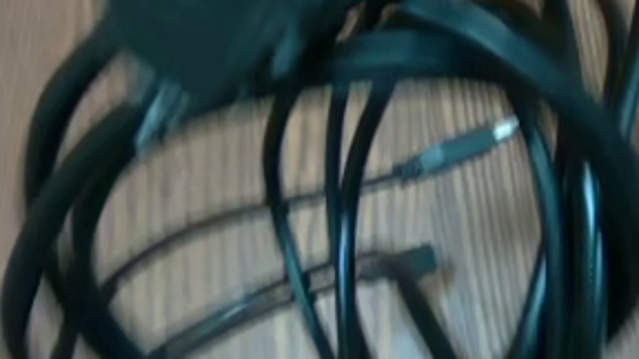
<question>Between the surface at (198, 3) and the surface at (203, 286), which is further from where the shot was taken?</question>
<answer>the surface at (203, 286)</answer>
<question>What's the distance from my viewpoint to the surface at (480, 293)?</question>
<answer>~29.9 centimeters</answer>
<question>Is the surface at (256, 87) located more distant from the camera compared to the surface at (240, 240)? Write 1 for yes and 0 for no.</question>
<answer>0</answer>
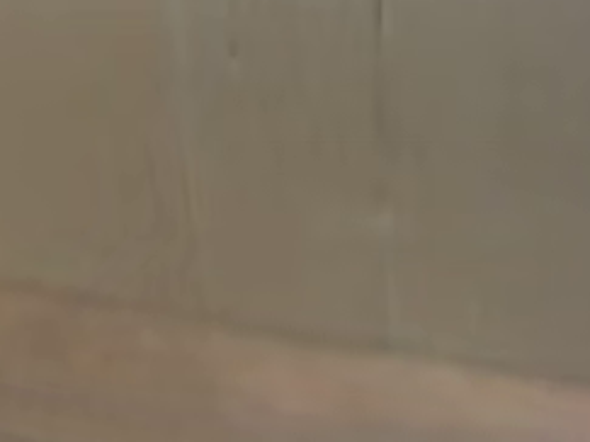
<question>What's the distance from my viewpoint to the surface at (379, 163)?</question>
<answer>~54.0 centimeters</answer>
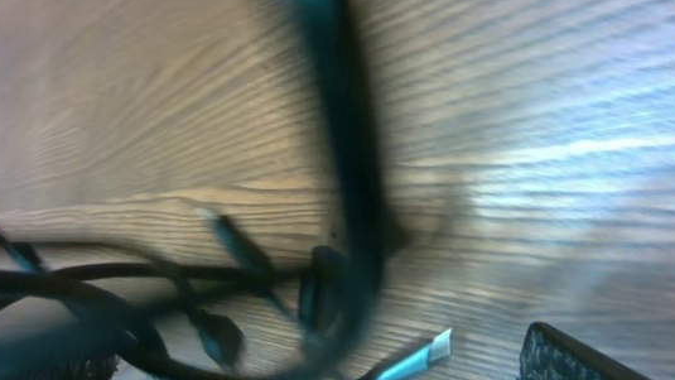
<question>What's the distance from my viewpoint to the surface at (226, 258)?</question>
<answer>~31.5 centimeters</answer>
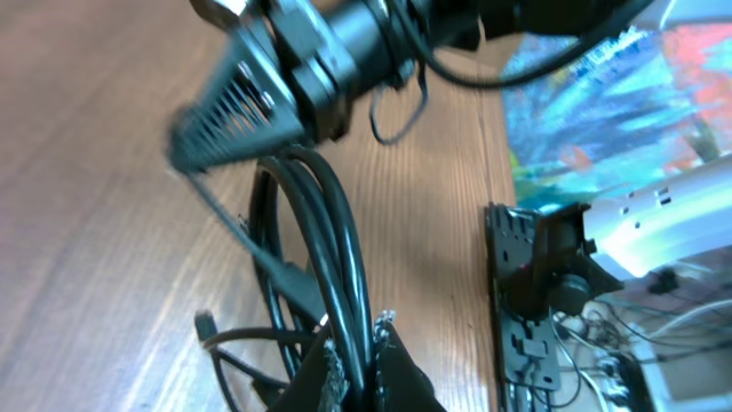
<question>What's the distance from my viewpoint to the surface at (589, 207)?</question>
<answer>~34.6 centimeters</answer>
